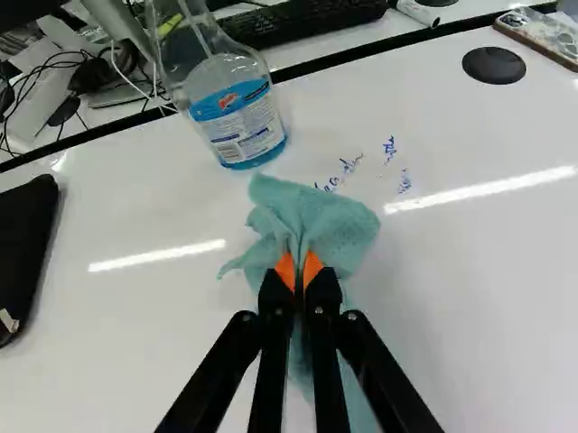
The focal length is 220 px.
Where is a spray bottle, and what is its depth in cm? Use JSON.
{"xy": [237, 112], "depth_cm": 24.2}
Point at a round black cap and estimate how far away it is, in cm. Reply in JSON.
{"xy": [495, 66], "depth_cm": 32.0}
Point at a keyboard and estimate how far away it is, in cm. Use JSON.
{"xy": [303, 19], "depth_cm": 39.1}
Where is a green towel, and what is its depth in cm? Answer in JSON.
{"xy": [330, 222], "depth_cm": 16.0}
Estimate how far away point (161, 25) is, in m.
0.18
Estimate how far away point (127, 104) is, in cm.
43.1
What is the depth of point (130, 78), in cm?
42.0
